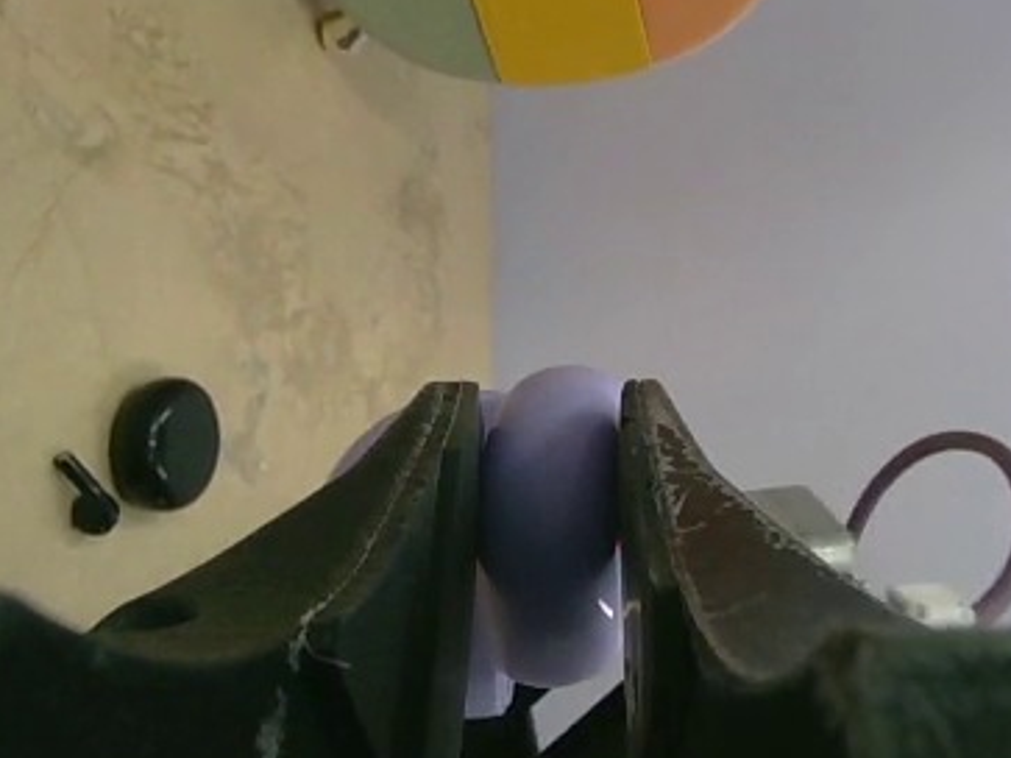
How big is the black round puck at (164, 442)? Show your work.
Actual size ≈ 4.6 cm
Edge pixels: (164, 380), (164, 508)
Size in pixels = 508 - 380 = 128 px
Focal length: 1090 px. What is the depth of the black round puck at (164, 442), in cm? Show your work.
Depth = focal length * actual size / size in pixels = 1090 * 4.6 / 128 = 39.2 cm
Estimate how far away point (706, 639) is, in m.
0.066
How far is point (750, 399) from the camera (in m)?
0.806
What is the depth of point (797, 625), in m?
0.071
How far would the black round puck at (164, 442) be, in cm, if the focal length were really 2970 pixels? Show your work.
Depth = focal length * actual size / size in pixels = 2970 * 4.6 / 128 = 106.7 cm
